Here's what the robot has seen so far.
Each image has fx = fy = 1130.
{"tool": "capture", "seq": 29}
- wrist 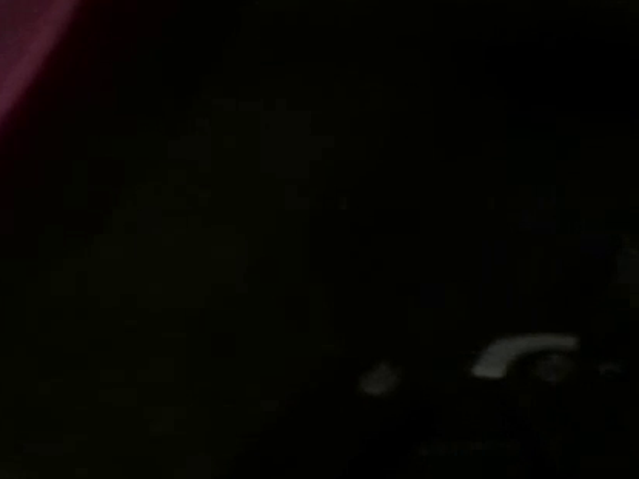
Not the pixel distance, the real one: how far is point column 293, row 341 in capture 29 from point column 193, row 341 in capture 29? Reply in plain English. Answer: ~1.4 centimetres
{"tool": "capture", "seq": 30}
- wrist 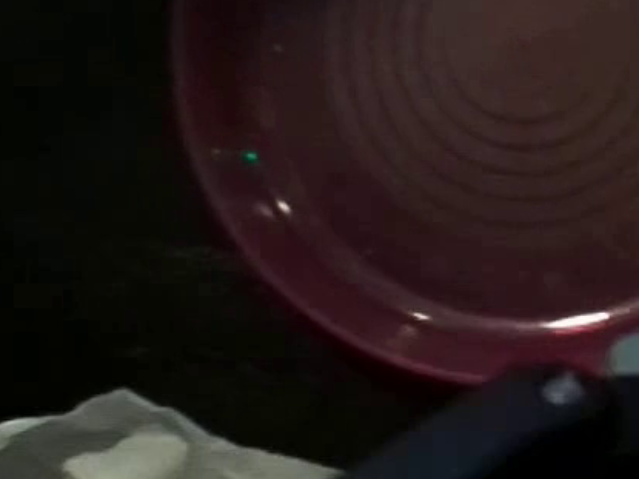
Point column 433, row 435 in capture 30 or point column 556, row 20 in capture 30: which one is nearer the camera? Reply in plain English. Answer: Point column 433, row 435 in capture 30, it seems.
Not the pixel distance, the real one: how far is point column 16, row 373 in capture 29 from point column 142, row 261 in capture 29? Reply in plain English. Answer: Straight line: 2.5 centimetres.
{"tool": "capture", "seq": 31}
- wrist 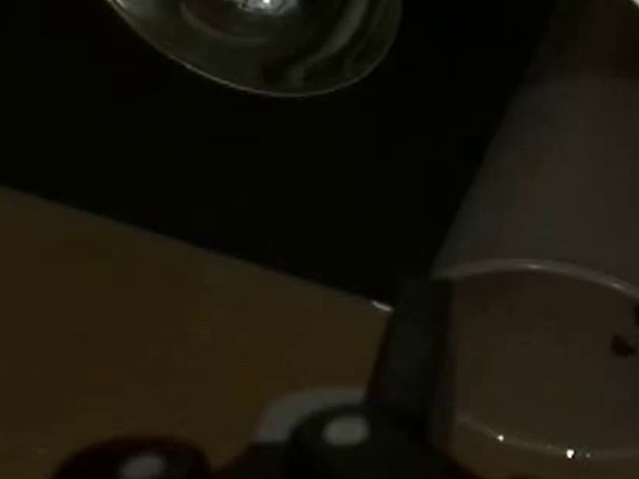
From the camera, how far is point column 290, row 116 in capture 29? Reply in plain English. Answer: Approximately 15.9 centimetres.
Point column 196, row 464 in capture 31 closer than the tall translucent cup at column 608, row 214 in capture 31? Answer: Yep
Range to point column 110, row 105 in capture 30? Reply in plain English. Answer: Estimated at 34.5 centimetres.
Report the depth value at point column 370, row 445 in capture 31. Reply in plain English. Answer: Maybe 11.5 centimetres.
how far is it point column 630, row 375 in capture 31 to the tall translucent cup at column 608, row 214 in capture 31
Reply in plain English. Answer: I'd say 8.4 centimetres.
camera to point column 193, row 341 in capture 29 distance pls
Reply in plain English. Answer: Roughly 17.0 centimetres.
